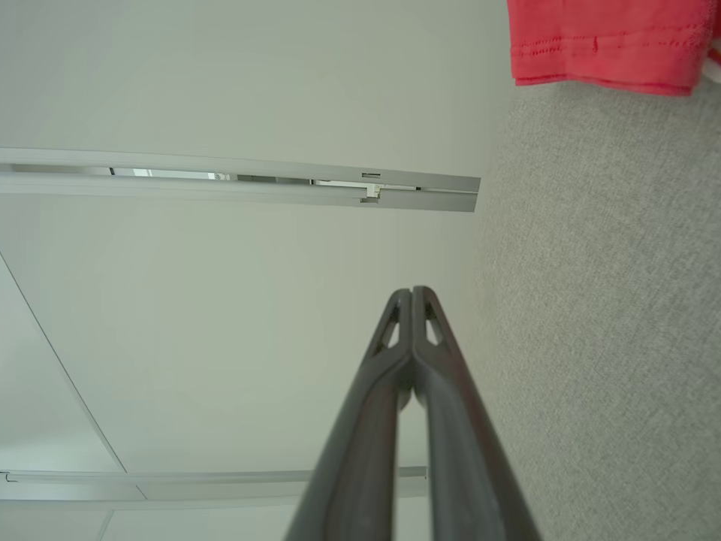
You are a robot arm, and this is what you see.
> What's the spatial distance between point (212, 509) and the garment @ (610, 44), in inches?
~62.4 in
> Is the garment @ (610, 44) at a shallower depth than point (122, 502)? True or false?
true
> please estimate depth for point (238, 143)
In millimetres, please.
~646 mm
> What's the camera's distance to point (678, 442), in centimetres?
~13.5 cm
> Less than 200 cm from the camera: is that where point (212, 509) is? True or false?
true
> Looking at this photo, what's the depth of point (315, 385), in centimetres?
~99.3 cm
